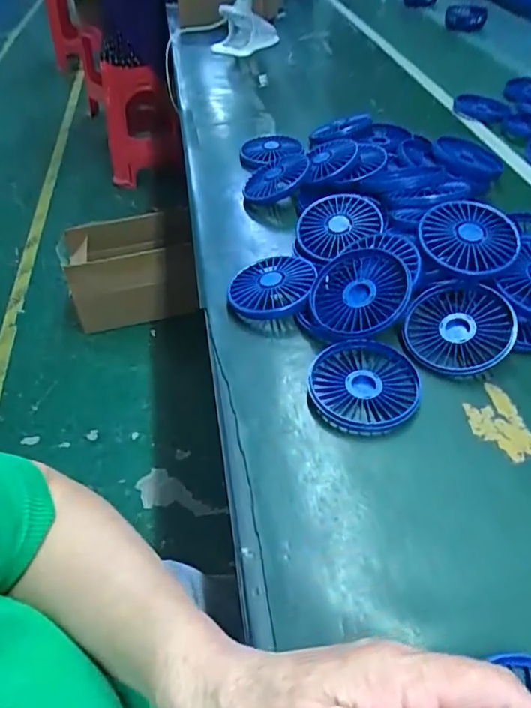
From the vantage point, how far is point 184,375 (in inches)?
51.21

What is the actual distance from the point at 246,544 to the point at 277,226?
380mm

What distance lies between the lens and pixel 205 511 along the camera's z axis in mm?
1120

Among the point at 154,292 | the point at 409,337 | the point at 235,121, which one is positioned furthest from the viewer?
the point at 154,292

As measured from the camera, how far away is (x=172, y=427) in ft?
4.04

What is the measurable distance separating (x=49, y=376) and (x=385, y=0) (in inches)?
56.95

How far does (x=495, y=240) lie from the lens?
1.456 ft

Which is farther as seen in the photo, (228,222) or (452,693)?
(228,222)

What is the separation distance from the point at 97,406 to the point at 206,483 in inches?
14.72

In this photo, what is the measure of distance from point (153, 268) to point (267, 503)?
3.652 ft

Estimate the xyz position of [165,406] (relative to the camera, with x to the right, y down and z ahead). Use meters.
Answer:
(-0.254, 0.132, 1.271)

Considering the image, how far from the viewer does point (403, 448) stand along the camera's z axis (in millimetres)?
369

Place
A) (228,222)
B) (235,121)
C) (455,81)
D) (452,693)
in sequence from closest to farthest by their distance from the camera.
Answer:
1. (452,693)
2. (228,222)
3. (235,121)
4. (455,81)

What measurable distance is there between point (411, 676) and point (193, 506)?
3.314 ft

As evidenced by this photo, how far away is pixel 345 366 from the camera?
0.42 m

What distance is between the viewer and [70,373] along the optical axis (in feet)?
4.62

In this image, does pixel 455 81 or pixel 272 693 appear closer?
pixel 272 693

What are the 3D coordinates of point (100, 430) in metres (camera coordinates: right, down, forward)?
(-0.409, 0.189, 1.245)

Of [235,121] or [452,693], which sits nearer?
[452,693]

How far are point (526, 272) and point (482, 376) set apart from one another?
0.343ft

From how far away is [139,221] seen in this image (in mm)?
1415

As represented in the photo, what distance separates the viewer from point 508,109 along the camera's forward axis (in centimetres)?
77.4

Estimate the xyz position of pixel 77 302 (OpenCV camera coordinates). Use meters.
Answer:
(-0.538, -0.147, 1.435)
